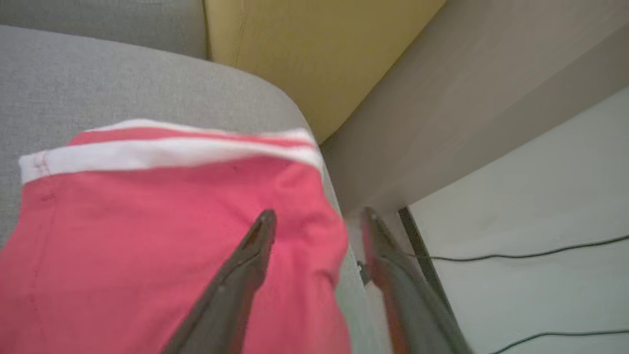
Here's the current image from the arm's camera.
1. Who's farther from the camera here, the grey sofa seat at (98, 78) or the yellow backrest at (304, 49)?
yellow backrest
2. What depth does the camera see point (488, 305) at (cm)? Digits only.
59.6
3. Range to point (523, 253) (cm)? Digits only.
53.3
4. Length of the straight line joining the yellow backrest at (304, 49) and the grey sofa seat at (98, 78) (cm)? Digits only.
26.0
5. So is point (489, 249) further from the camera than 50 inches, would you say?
No.
